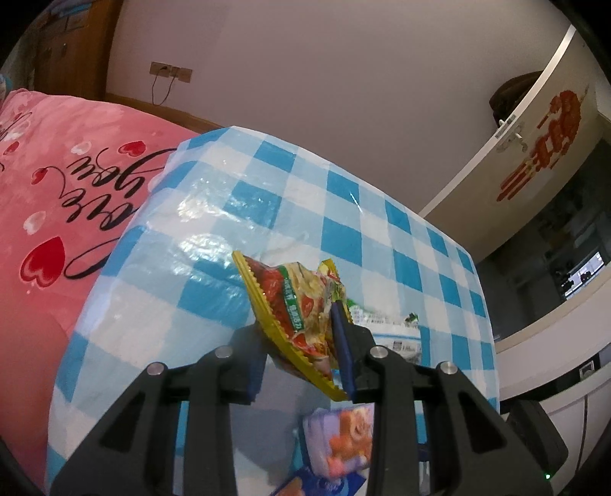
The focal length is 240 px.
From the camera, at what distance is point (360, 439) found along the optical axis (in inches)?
4.93

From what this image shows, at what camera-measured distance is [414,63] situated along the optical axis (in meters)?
0.807

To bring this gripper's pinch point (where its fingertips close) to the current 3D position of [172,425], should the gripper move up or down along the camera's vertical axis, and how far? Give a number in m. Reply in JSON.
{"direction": "down", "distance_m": 0.024}

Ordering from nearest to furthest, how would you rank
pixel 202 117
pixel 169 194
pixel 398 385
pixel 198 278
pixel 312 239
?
pixel 398 385 → pixel 198 278 → pixel 169 194 → pixel 312 239 → pixel 202 117

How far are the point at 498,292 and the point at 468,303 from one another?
113.37 inches

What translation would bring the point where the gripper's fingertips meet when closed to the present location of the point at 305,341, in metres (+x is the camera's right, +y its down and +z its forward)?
(0.002, 0.005, -0.034)

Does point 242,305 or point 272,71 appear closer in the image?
point 242,305

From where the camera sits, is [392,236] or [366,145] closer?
[392,236]

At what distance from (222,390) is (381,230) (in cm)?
31.6

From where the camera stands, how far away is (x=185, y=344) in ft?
0.480

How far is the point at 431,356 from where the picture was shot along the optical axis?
0.241m

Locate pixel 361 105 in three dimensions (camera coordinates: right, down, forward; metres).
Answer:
(0.321, -0.777, 1.062)

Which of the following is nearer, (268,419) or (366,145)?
(268,419)

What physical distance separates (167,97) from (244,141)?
139.1 cm

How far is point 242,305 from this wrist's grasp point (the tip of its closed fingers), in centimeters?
7.3

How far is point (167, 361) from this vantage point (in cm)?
13.3

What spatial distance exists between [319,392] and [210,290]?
12.3 centimetres

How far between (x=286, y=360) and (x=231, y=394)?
3.5cm

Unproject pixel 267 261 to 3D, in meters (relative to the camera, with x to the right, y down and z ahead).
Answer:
(-0.032, 0.012, 0.219)

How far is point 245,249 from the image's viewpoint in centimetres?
21.5

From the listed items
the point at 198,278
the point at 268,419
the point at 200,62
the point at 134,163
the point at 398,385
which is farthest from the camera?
the point at 200,62

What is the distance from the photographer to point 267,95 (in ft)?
3.593

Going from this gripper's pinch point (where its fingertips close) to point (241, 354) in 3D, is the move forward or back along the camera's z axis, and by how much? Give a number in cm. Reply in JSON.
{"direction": "back", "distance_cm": 4.9}

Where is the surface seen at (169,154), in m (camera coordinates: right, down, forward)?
(-0.258, -0.185, 0.378)

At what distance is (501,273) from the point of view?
250.5cm

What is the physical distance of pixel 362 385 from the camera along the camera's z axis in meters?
0.067

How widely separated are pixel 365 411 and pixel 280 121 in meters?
1.381
